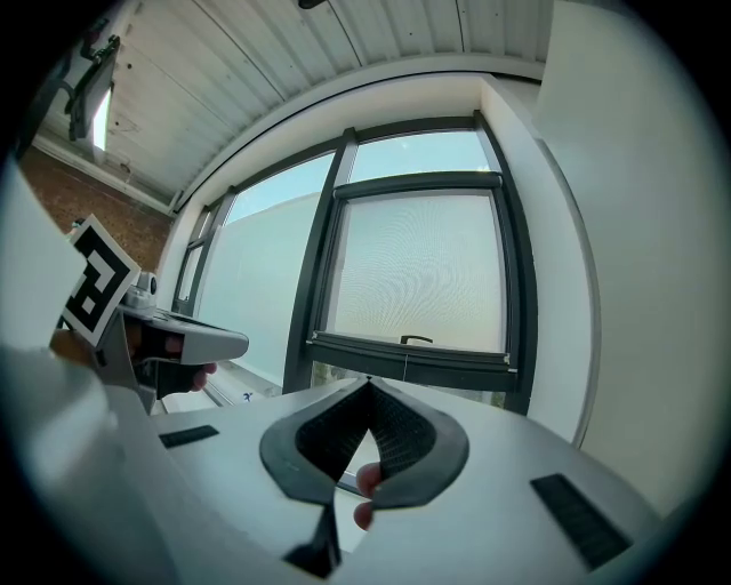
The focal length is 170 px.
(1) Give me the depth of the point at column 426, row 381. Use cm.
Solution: ~56.5 centimeters
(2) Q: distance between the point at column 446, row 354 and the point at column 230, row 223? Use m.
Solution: ~2.159 meters
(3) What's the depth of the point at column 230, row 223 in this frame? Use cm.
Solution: ~144.1 centimeters
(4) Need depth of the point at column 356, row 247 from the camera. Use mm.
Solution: ~861 millimeters
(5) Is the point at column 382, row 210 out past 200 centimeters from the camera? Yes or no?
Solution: no
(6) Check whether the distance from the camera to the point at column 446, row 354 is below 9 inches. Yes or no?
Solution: no
